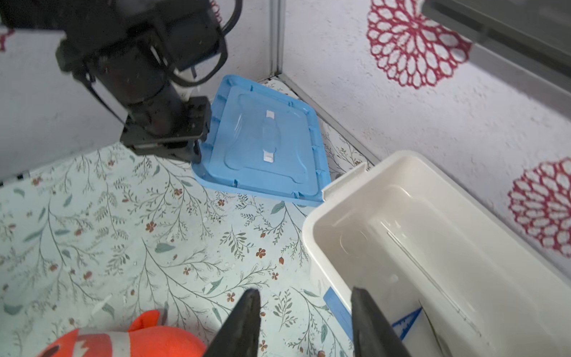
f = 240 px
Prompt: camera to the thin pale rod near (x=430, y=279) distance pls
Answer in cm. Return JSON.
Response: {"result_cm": 42.8}

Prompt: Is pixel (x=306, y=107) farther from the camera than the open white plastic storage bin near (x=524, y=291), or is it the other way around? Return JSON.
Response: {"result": "pixel (x=306, y=107)"}

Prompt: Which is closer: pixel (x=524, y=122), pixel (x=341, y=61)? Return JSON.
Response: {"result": "pixel (x=524, y=122)"}

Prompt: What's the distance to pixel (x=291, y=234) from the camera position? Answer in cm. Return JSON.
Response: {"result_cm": 47.1}

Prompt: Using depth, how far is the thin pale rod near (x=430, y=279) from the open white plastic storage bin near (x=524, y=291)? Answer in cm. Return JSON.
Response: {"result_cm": 13.7}

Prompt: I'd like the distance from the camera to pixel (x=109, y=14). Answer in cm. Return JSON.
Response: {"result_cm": 19.1}

